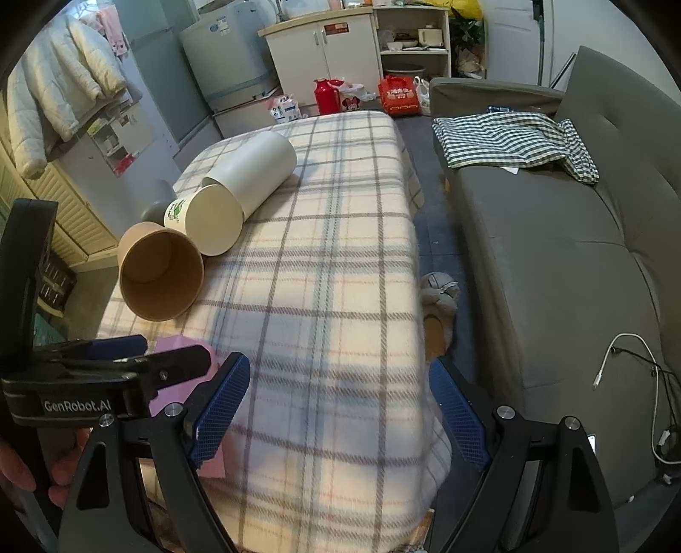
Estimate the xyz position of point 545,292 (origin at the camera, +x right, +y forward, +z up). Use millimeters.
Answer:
(369, 369, -12)

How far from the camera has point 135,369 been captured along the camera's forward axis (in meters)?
0.088

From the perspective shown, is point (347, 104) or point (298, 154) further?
point (347, 104)

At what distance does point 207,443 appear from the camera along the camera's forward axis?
0.066 metres

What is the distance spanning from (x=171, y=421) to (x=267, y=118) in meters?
2.019

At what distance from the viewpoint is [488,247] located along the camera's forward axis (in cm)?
45.7

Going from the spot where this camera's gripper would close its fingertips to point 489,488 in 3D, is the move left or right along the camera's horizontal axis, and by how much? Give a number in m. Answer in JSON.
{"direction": "right", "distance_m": 0.037}

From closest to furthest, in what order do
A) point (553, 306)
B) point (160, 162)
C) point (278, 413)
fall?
point (278, 413) < point (553, 306) < point (160, 162)

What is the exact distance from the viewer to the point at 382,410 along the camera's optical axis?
155mm

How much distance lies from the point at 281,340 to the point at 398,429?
0.108 meters

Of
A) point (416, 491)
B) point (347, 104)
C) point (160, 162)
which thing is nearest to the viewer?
point (416, 491)

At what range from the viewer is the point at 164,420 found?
63mm

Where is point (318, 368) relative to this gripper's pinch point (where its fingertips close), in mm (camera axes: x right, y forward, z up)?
(-17, 50, -22)

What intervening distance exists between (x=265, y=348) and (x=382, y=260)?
0.389 ft

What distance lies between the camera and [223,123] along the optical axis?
63.07 inches

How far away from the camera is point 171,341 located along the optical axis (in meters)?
0.160

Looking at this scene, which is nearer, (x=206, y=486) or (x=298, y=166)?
(x=206, y=486)

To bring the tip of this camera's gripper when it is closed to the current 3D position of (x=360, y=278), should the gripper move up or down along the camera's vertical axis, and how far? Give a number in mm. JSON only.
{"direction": "up", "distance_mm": 42}

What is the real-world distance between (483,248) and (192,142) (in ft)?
6.094

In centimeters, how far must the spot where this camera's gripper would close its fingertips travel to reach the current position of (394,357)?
5.8

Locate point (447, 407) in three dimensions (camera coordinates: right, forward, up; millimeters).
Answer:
(43, 90, -49)

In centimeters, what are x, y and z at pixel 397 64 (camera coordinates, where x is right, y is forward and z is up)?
(39.5, 131.0, 153.9)

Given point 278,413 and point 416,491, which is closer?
point 416,491

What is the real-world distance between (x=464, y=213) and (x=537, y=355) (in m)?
0.380

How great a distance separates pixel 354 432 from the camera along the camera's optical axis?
151mm

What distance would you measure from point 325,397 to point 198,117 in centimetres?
209.3

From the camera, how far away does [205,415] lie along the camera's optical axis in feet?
0.229
